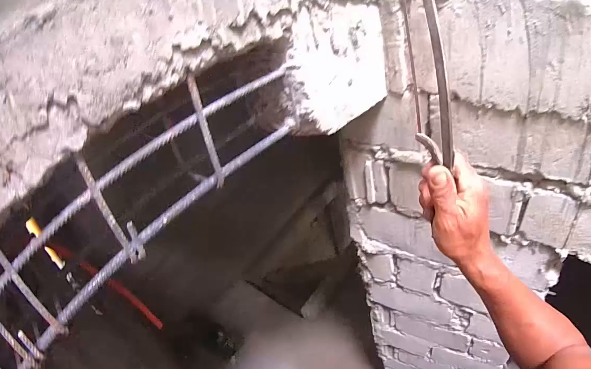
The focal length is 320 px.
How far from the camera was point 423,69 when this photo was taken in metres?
0.684

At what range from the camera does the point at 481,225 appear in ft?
0.958

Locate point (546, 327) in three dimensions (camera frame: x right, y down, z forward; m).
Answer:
(0.293, 0.173, 0.270)

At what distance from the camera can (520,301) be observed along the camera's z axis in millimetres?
287

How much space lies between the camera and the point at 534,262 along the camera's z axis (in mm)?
759

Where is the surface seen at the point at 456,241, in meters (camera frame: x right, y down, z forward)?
(0.161, 0.057, 0.292)

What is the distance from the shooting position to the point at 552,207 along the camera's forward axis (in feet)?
2.075

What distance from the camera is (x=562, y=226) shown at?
627mm

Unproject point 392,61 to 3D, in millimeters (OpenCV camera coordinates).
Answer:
(223, -308, 731)

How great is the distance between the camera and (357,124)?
91.9 centimetres

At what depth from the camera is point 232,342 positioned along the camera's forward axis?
2872 mm

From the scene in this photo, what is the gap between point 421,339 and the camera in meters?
1.406
